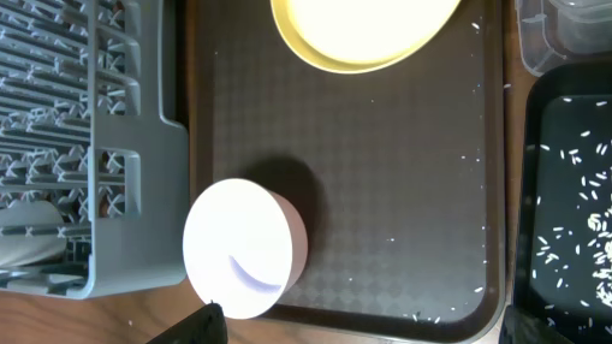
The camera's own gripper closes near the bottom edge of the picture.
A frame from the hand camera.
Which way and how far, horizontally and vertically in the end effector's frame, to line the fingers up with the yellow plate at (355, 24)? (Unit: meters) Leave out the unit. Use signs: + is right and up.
-0.005, 0.066

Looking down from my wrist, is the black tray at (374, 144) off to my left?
no

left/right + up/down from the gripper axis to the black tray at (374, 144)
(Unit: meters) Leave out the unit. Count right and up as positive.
0.012, -0.029

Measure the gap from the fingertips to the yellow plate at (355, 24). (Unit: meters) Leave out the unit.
0.309

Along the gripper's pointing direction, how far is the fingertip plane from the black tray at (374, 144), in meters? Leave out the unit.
0.251

